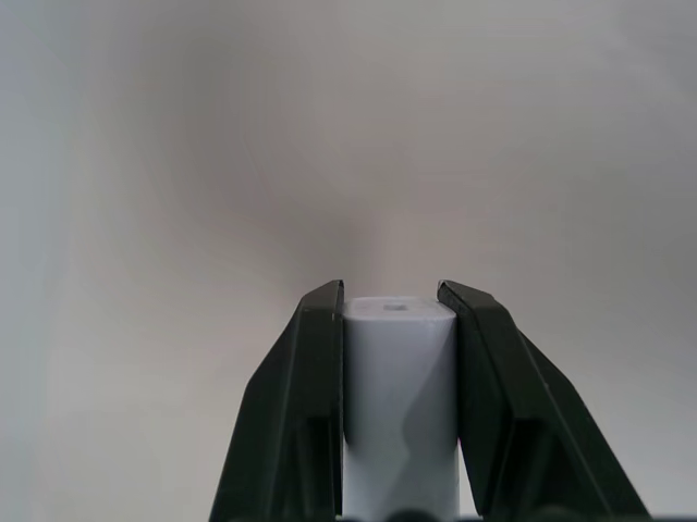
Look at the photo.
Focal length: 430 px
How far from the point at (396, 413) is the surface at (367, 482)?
roughly 14 millimetres

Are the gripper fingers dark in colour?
Yes, the gripper fingers are dark in colour.

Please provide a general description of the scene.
Two dark gripper fingers extend from the bottom of the view and hold a smooth white object with rounded edges. The background is a plain, pale surface with soft, blurry shading.

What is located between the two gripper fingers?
A white object with rounded edges is between the two gripper fingers.

